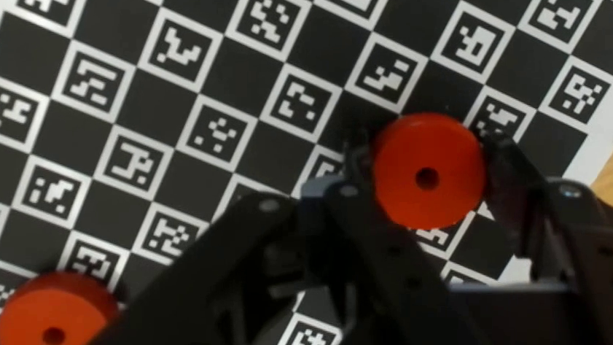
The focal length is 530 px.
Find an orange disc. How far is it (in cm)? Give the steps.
Location: (431, 176)
Endpoints: (429, 113), (429, 229)
Size in pixels = 229 - 113 = 116 px
True size ~ 3.7 cm
Depth = focal length * true size / size in pixels = 530 * 3.7 / 116 = 16.9 cm
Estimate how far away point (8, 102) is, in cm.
16.2
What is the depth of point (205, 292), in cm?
9.2
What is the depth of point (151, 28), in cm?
15.8
